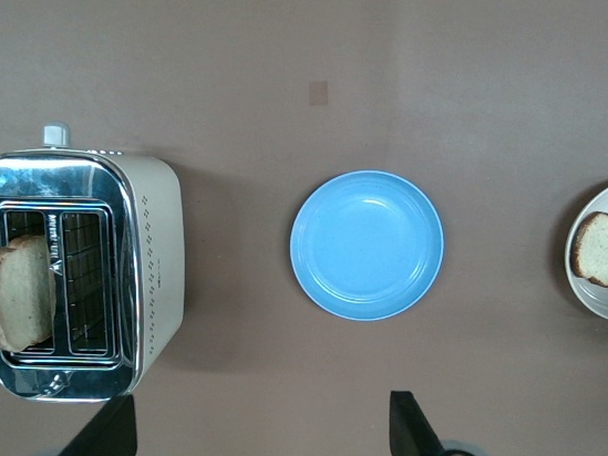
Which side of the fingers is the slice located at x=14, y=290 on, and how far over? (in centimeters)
24.1cm to the left
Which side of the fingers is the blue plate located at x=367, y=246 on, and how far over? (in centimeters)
10.9cm to the right
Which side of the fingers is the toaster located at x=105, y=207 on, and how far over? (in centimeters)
16.0cm to the left
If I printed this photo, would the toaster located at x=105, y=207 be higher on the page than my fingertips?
yes
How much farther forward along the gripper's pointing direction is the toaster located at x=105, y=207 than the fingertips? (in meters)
about 0.232m
